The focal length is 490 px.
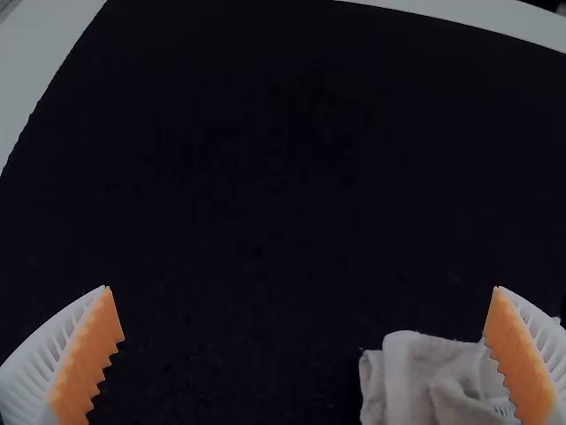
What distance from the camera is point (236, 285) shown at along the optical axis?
33.6cm

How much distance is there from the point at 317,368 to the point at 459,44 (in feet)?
1.739

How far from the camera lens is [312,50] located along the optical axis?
1.826ft

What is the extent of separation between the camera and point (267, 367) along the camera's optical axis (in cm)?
30.0

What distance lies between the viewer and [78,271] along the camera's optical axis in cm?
32.1

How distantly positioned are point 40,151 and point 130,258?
164mm

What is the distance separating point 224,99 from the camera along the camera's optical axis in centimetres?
46.9

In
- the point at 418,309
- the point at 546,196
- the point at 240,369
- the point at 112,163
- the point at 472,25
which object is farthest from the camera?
the point at 472,25

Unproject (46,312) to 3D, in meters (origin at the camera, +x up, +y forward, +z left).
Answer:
(-0.065, 0.294, 0.187)

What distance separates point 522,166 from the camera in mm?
474

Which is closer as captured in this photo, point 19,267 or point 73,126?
point 19,267

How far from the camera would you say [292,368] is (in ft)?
0.993

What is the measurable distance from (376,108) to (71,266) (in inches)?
13.24

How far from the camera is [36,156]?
387 mm

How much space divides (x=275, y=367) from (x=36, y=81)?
43.4 cm

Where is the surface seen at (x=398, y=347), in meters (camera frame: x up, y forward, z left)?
(-0.073, 0.272, -0.052)

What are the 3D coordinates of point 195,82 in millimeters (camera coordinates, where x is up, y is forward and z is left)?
(145, 482, 118)

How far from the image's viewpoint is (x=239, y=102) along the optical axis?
1.536 feet

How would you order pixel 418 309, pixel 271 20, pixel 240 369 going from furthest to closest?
pixel 271 20 → pixel 418 309 → pixel 240 369

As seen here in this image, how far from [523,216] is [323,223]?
7.77 inches

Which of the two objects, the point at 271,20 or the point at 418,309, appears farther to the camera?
the point at 271,20
